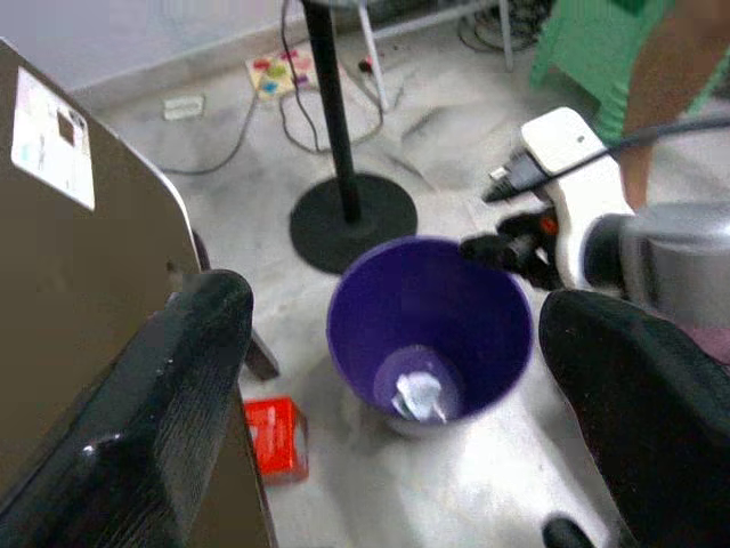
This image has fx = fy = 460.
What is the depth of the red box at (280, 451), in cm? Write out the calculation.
Actual size ≈ 14.0 cm
Endpoints: (272, 397), (285, 483)
Size in pixels = √((285 - 272)² + (483 - 397)²) = 87 px
Depth = focal length × actual size / size in pixels = 460 × 14.0 / 87 = 74.0 cm
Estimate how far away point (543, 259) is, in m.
0.334
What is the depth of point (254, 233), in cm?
103.6
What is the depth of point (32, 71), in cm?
29.9
